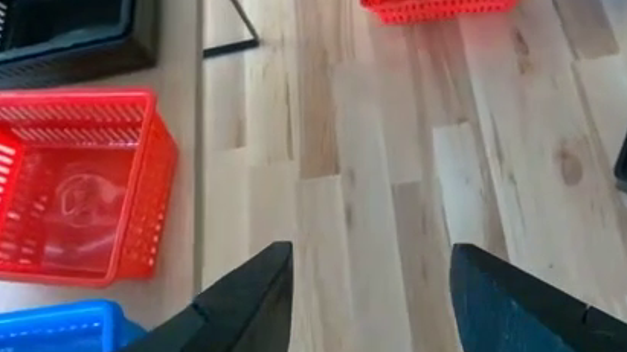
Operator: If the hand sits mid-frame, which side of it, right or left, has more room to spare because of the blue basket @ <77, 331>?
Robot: right
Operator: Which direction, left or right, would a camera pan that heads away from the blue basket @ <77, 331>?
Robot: right
